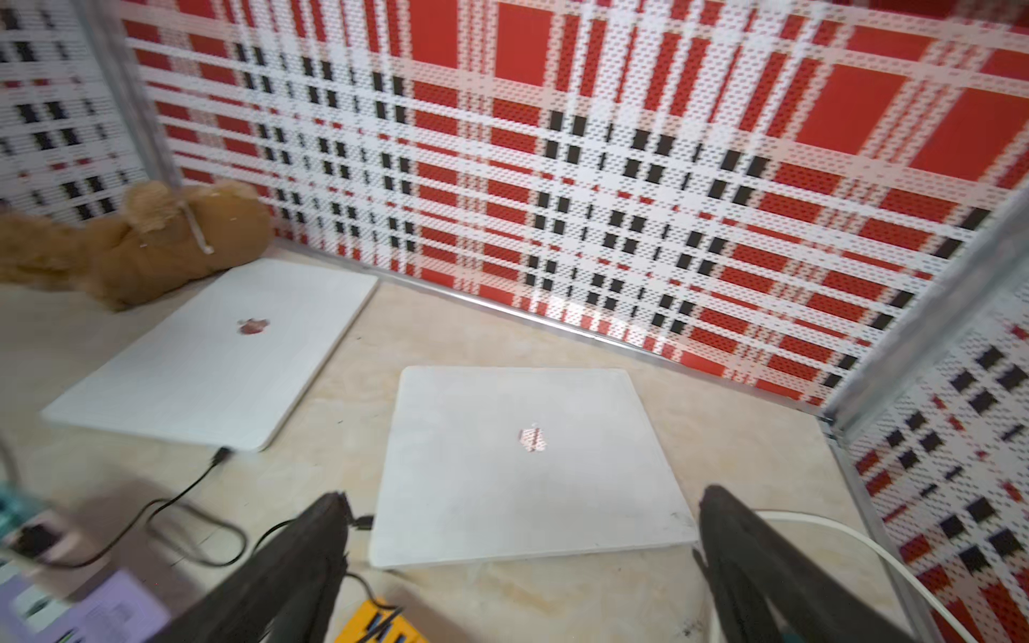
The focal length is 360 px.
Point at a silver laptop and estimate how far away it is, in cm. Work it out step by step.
Location: (527, 465)
Edge pixels: (384, 469), (660, 448)
Span in pixels = √((660 − 384)² + (469 − 448)²) = 277 px
Actual span ≈ 30.8 cm
Distance from the camera = focal length × actual span / span in pixels = 360 × 30.8 / 277 = 40.0 cm
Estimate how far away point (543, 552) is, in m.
0.321
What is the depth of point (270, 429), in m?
0.367
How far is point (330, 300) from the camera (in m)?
0.538
